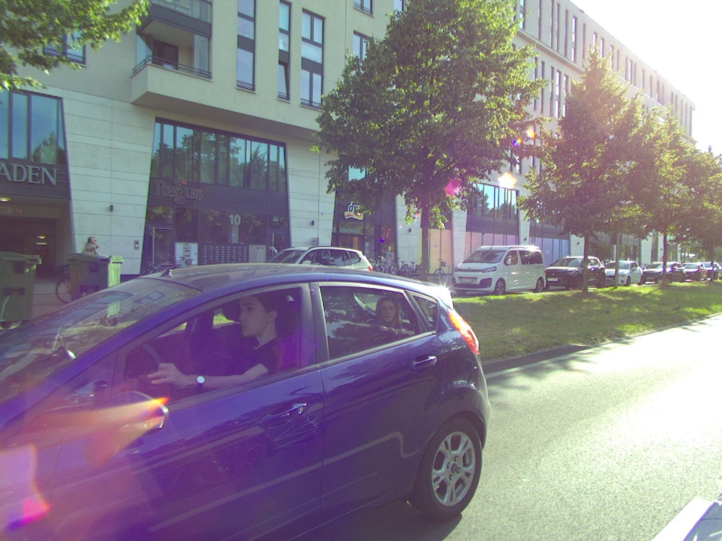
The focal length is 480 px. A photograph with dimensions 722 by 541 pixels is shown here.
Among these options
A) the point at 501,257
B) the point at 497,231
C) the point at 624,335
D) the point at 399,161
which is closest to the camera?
the point at 624,335

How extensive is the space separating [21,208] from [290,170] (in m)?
12.7

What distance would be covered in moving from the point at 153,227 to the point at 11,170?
541 cm

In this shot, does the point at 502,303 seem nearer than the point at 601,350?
No

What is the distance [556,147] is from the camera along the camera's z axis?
1919cm

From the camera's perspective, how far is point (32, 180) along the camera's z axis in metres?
17.5

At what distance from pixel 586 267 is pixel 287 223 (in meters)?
14.3

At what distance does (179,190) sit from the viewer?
2138cm

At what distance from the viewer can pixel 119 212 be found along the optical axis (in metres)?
19.6

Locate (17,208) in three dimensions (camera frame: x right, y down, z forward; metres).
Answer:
(-15.73, -2.75, 21.41)

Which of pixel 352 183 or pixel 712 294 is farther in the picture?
pixel 712 294

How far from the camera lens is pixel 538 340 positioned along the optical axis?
8405mm

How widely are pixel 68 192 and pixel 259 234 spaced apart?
13028mm

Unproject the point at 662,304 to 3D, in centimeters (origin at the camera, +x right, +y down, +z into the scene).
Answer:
(1027, 109, 1693)

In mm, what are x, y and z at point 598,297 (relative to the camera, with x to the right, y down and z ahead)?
(8678, 931, 18067)

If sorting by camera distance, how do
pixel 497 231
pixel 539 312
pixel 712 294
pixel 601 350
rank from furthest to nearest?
pixel 497 231 → pixel 712 294 → pixel 539 312 → pixel 601 350

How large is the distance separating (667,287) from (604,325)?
1629 centimetres

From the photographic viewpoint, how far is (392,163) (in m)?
10.6

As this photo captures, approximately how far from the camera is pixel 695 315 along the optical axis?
14392 millimetres

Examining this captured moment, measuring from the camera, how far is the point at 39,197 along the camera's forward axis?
60.4 feet

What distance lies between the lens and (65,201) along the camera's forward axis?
64.9 ft

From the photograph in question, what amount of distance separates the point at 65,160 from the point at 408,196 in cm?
1442

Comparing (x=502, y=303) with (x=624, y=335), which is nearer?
(x=624, y=335)
